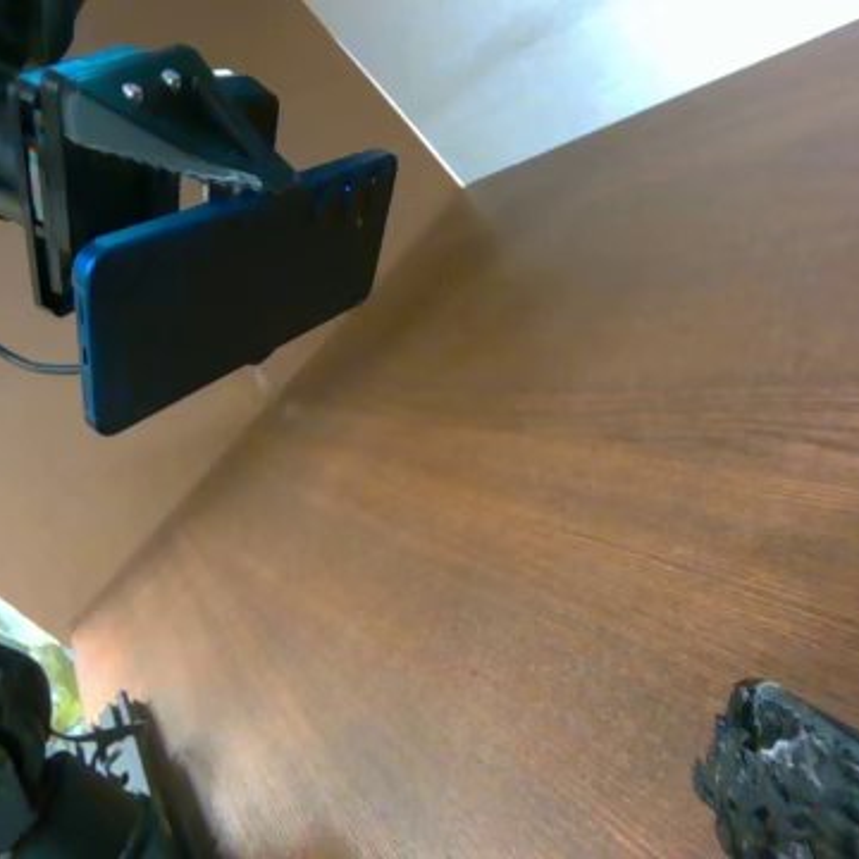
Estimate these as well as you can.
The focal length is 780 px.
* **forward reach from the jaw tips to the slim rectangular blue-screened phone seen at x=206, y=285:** 200 millimeters
